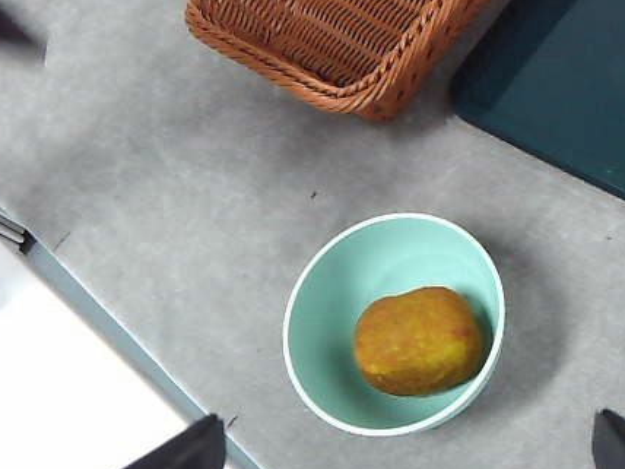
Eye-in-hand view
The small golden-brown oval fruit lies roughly 0.213 meters from the fingertips.
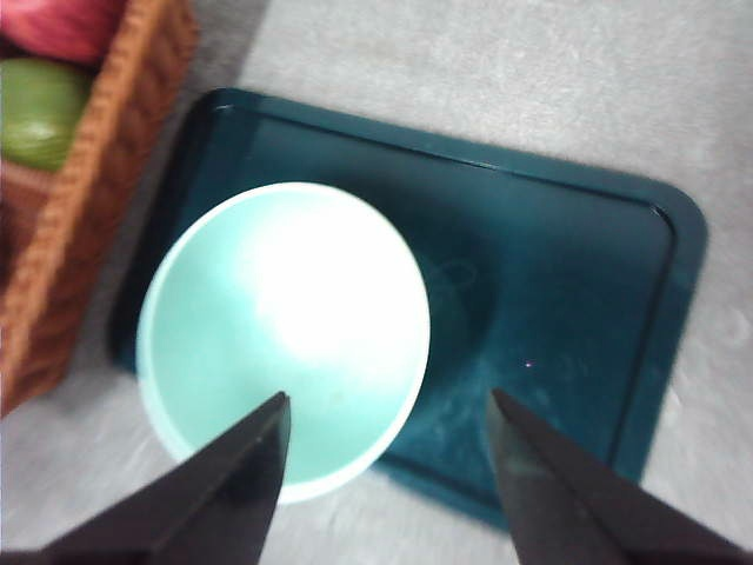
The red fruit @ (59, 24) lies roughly 0.257 meters from the fingertips.
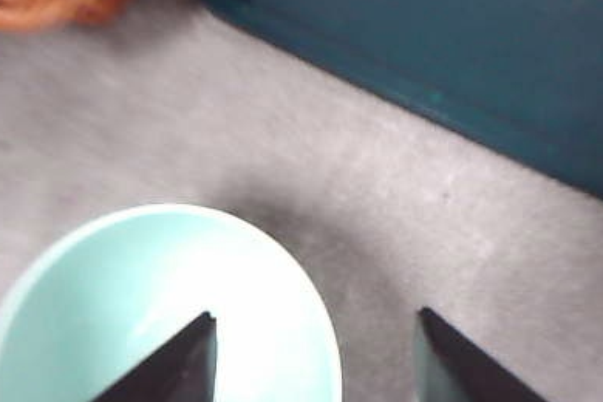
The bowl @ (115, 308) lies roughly 0.163 meters from the fingertips.
